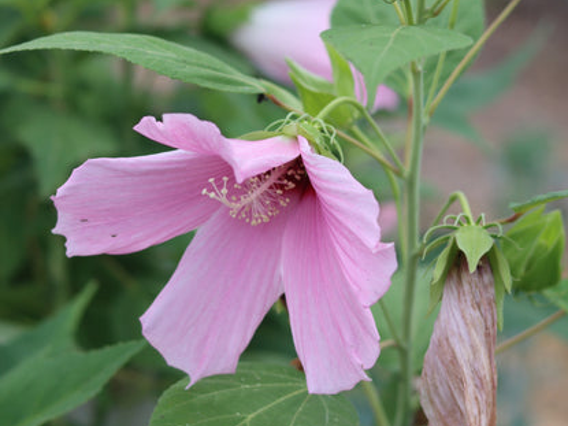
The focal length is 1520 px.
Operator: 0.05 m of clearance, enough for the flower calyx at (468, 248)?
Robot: yes
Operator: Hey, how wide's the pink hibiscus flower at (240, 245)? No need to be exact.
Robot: about 0.11 m
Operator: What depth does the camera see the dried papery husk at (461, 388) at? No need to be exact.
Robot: about 0.49 m
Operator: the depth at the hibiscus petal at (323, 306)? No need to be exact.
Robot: about 0.50 m
